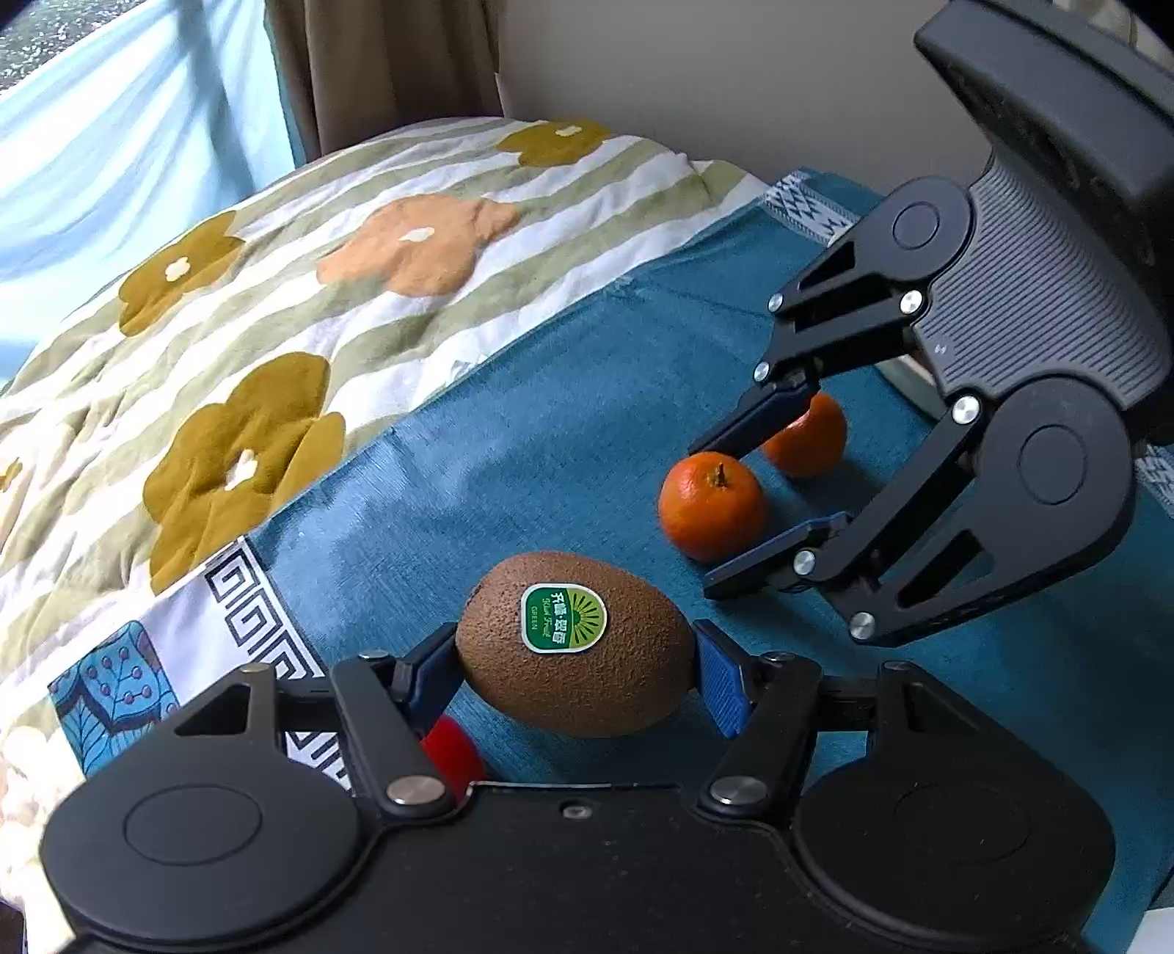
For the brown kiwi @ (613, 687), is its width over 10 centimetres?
No.
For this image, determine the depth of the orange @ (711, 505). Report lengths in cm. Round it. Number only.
18
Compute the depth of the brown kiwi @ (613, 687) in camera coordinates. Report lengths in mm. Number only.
125
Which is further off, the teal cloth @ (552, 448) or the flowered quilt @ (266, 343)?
flowered quilt
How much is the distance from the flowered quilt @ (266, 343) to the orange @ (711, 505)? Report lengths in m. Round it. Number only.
0.60
